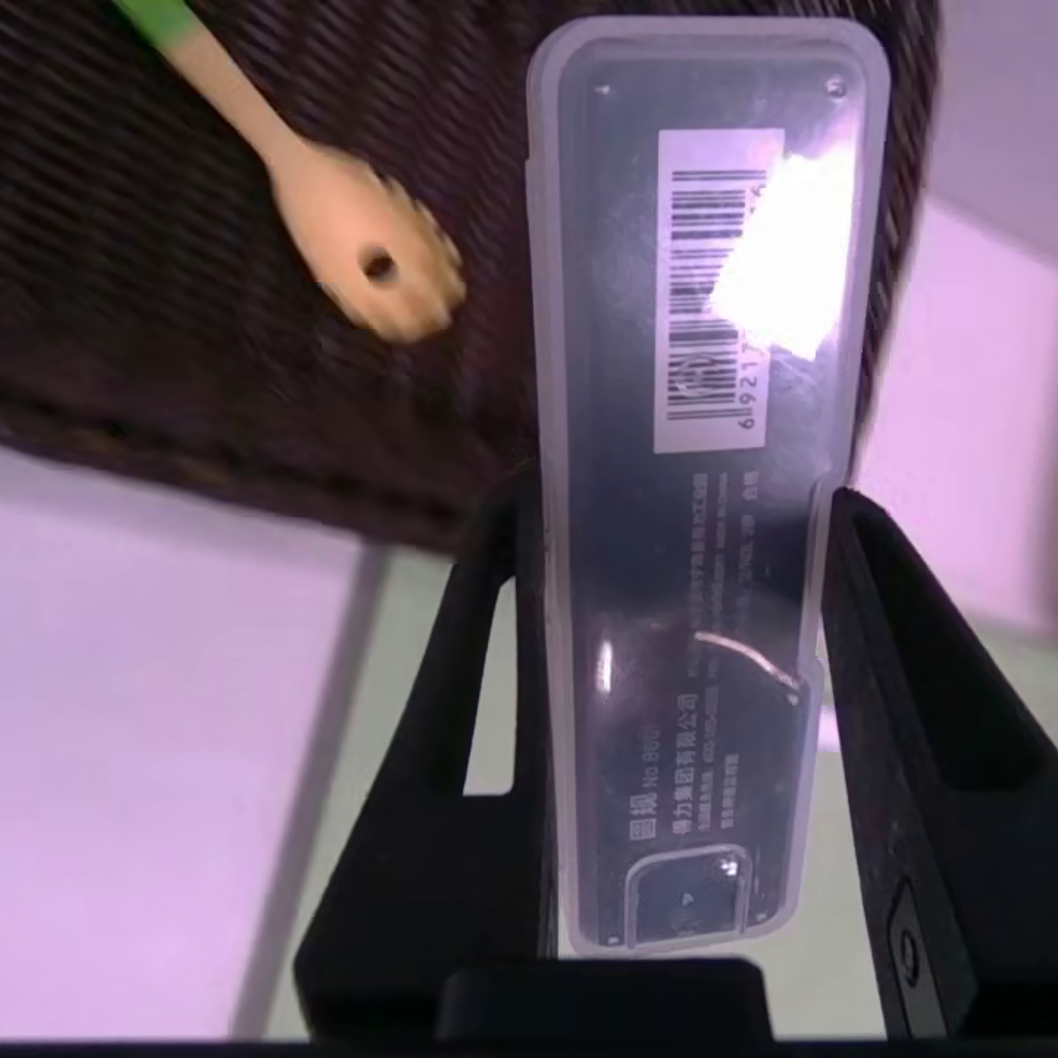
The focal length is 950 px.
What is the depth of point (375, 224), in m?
0.269
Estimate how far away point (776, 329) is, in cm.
12.8
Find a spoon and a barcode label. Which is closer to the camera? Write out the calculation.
Spoon: at (378, 252), depth ≈ 27.2 cm
Barcode label: at (711, 159), depth ≈ 11.8 cm
Compare the depths: 11.8 < 27.2
Answer: barcode label
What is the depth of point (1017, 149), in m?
0.343
